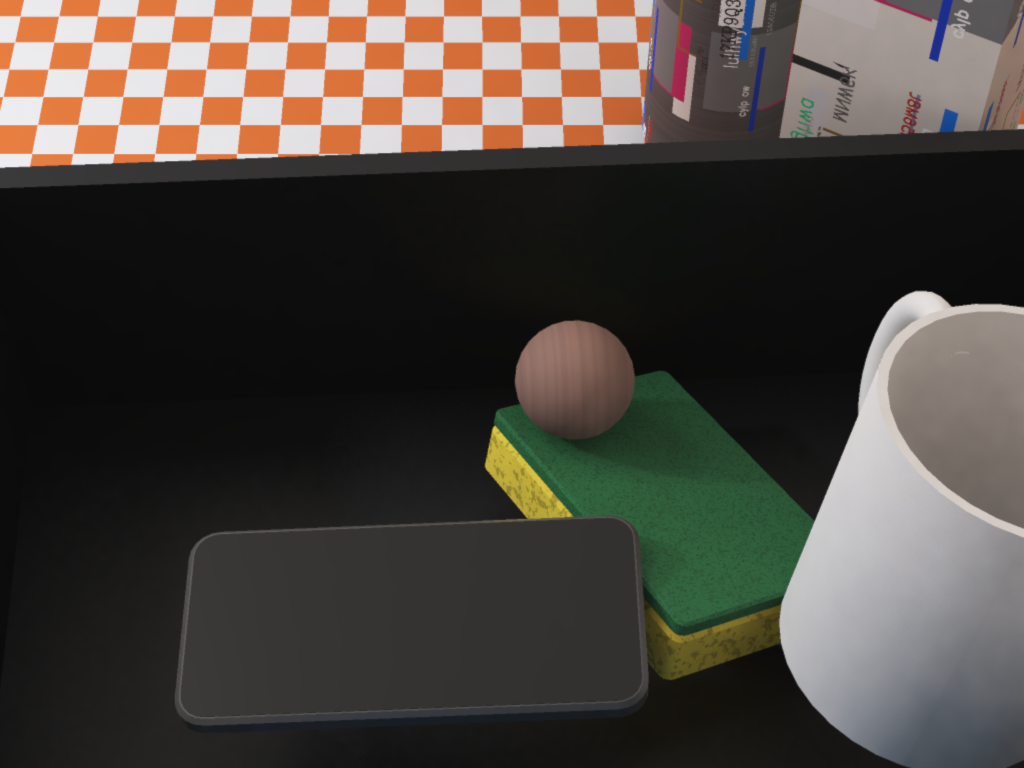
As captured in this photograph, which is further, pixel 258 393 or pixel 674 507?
pixel 258 393

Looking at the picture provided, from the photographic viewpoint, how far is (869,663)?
559 mm

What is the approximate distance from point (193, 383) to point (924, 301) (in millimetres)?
277

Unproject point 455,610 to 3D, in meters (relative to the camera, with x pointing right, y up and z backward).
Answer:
(-0.017, -0.070, -0.600)

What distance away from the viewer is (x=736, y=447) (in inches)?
26.49

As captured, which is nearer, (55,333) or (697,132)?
(55,333)

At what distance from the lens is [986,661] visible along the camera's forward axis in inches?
21.20

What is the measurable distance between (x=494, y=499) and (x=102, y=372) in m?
0.150

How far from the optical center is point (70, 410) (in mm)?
727

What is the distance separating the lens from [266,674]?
1.937 ft

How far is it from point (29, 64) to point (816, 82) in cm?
35.4

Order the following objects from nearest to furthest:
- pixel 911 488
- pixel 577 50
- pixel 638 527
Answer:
pixel 911 488 → pixel 638 527 → pixel 577 50

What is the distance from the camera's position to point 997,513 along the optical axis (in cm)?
61.9

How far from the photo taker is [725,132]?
77.6 cm

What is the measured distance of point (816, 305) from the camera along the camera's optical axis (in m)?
0.709

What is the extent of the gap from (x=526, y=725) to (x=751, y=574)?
9.3 centimetres

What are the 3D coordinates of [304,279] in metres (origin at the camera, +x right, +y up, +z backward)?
(-0.072, 0.036, -0.680)
